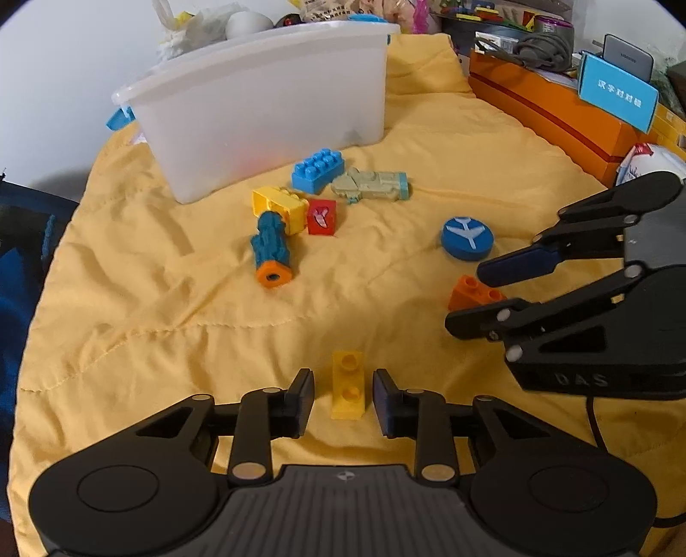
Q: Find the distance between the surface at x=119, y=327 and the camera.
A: 19.0 centimeters
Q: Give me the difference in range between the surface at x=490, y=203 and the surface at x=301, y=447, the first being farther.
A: 9.9 centimeters
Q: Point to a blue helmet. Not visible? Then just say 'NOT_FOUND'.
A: NOT_FOUND
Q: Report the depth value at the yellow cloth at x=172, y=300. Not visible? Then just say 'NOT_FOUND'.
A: 20.4 centimeters
